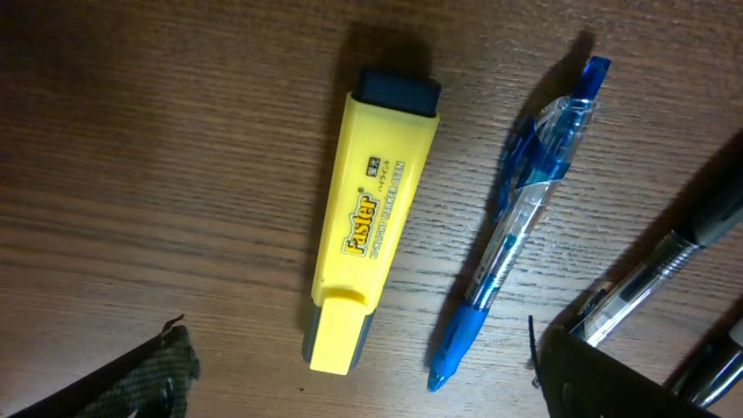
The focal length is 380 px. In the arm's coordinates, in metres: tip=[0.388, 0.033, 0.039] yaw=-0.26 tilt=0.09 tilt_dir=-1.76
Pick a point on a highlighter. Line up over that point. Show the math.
Highlighter: at (372, 215)
Going straight down, the gripper lands at: (367, 262)
Gap right in the picture ≈ 0.001 m
Gap up in the picture ≈ 0.018 m
Picture right, in the arm's axes = (cos(yaw), sin(yaw)) = (cos(-0.26), sin(-0.26)) = (0.966, -0.257)
Picture up, in the arm's axes = (-sin(yaw), cos(yaw)) = (0.257, 0.966)
Move = gap right * picture right + gap up * picture up = 0.001 * (0.966, -0.257) + 0.018 * (0.257, 0.966) = (0.006, 0.017) m
New position = tip + move = (0.388, 0.033) + (0.006, 0.017) = (0.394, 0.050) m
Length of the move = sqrt(0.006^2 + 0.017^2) = 0.018 m
Lined up to begin with (within 0.02 m)? 0.018 < 0.02, so yes
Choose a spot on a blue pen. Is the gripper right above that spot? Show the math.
Blue pen: at (510, 232)
Going straight down, the gripper lands at: (367, 262)
Gap right in the picture ≈ 0.047 m
Gap up in the picture ≈ 0.009 m
Picture right, in the arm's axes = (cos(yaw), sin(yaw)) = (cos(-0.26), sin(-0.26)) = (0.966, -0.257)
Picture up, in the arm's axes = (-sin(yaw), cos(yaw)) = (0.257, 0.966)
Move = gap right * picture right + gap up * picture up = 0.047 * (0.966, -0.257) + 0.009 * (0.257, 0.966) = (0.048, -0.003) m
New position = tip + move = (0.388, 0.033) + (0.048, -0.003) = (0.436, 0.030) m
Length of the move = sqrt(0.048^2 + (-0.003)^2) = 0.048 m
Lined up (within 0.02 m)? 0.048 >= 0.02, so no
